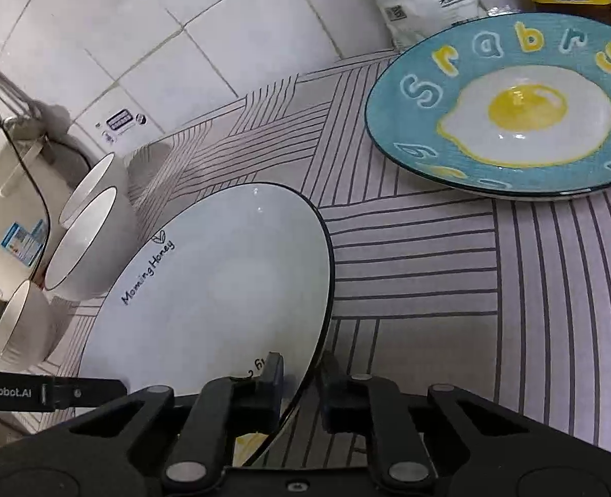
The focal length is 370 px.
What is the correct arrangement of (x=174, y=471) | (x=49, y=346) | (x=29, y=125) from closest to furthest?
(x=174, y=471) < (x=49, y=346) < (x=29, y=125)

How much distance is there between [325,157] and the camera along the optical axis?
0.29m

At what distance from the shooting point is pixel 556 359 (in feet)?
0.40

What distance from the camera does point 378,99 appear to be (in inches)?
9.20

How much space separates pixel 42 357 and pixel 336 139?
0.39 metres

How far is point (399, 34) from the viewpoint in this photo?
0.31 meters

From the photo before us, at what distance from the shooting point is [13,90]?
491 millimetres

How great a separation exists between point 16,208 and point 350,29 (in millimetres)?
563

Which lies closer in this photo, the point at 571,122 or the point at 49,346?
the point at 571,122

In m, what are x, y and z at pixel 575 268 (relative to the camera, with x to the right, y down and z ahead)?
(0.121, 0.006, 0.138)

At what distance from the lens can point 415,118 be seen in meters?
0.23

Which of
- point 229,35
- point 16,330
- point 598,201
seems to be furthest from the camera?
point 229,35

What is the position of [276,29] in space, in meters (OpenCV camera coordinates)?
(-0.030, -0.249, 0.379)

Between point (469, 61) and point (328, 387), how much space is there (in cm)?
26.2

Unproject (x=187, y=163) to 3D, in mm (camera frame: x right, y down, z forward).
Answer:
(-140, -103, 431)

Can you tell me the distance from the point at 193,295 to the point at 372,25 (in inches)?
12.91

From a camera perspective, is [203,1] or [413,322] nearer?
[413,322]

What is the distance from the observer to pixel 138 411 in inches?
2.90

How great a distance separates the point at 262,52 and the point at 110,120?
30.2 cm

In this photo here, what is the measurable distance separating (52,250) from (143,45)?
14.64 inches

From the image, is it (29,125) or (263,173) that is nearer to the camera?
(263,173)

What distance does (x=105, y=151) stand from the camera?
61.3 cm

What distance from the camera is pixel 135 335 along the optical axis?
8.87 inches
